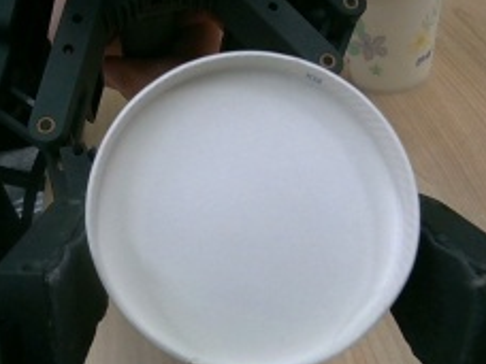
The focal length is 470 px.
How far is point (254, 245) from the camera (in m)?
0.08
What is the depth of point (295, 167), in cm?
7.7
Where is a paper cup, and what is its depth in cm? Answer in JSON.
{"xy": [252, 201], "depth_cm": 7.8}
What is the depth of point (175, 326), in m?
0.08
